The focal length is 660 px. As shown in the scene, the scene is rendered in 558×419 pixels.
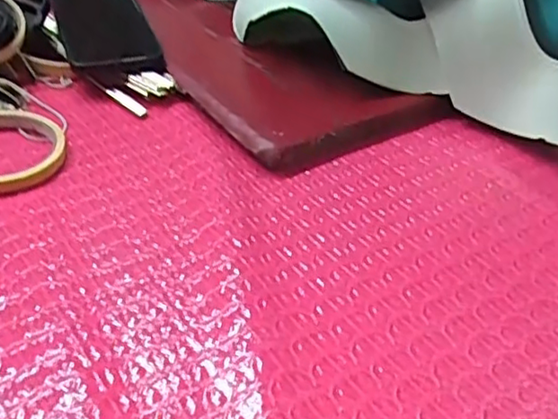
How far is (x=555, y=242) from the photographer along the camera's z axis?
442mm

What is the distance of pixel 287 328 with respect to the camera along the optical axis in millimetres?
352

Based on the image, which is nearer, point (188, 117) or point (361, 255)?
point (361, 255)

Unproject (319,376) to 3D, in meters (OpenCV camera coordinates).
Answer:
(0.020, 0.084, 0.333)

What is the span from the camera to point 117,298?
36.3cm

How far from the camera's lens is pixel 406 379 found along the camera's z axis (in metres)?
0.337

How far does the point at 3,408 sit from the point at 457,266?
0.267 metres

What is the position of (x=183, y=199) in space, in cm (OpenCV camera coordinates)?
(-6.3, -0.7, 44.0)

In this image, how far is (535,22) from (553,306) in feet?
0.890

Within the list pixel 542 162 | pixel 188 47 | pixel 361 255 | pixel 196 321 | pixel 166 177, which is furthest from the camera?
pixel 188 47

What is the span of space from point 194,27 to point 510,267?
0.372 metres

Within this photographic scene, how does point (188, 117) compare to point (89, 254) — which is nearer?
point (89, 254)

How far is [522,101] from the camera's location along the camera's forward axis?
580 millimetres

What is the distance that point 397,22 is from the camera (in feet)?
1.833

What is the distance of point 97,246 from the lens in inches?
15.61

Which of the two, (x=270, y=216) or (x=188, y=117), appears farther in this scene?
(x=188, y=117)

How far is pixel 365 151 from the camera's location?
0.512m

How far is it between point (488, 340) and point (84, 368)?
0.214 metres

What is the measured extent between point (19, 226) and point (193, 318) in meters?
0.130

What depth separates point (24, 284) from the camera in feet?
1.185

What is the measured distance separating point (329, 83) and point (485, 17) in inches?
5.20

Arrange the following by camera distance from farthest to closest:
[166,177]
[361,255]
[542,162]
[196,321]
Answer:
[542,162]
[166,177]
[361,255]
[196,321]

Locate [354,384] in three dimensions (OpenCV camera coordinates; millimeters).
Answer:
(38, 87, 332)
